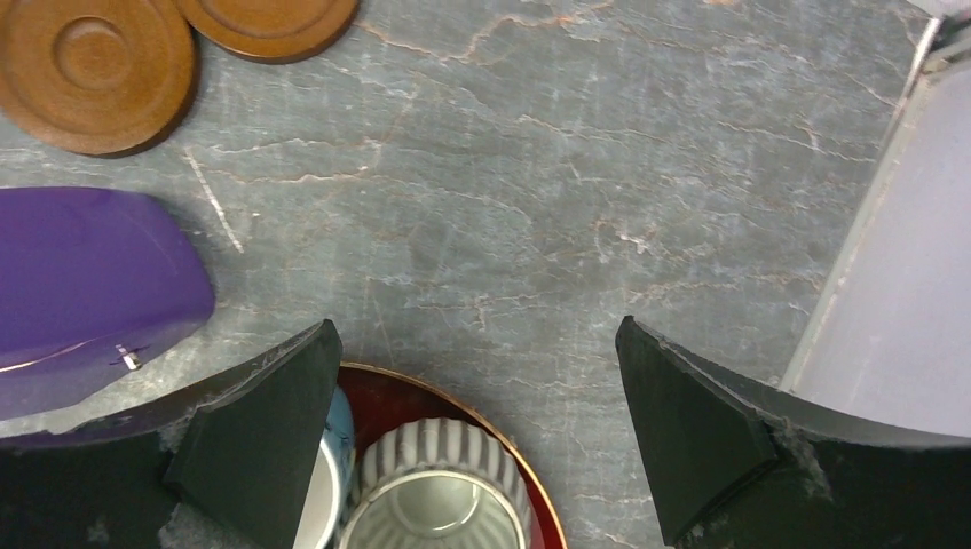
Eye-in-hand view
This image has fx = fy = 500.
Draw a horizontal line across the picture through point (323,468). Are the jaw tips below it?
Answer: No.
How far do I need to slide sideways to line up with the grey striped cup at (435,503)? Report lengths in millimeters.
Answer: Maybe 27 mm left.
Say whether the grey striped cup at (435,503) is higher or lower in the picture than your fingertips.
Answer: In the picture, the grey striped cup at (435,503) appears lower than the fingertips.
